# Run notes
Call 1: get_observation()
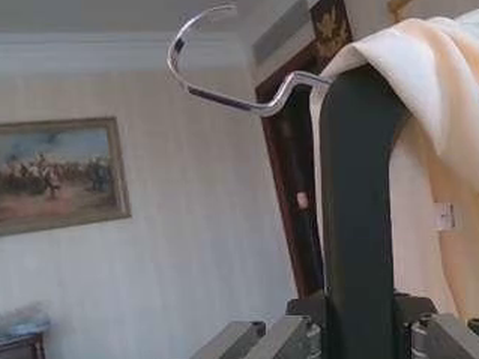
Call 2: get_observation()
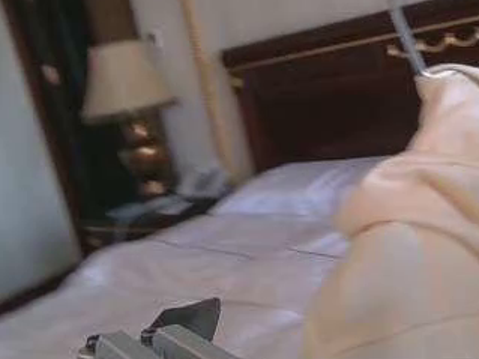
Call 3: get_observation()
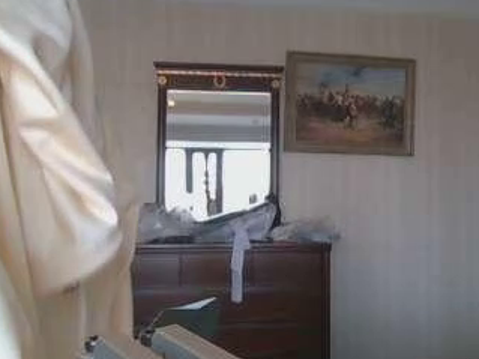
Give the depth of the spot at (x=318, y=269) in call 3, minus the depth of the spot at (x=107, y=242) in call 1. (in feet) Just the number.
-1.6
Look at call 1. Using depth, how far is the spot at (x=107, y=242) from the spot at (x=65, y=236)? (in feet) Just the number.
0.8
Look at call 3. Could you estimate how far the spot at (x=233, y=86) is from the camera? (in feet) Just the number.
11.6
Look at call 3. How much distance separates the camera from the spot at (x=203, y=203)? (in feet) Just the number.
11.5
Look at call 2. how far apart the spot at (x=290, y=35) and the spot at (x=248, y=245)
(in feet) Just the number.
3.4
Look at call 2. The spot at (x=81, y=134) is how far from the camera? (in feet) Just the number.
12.9
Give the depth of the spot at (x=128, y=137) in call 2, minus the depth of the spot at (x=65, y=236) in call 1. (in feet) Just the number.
-2.0
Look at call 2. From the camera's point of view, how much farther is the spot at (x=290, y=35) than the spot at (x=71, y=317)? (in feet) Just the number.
2.3
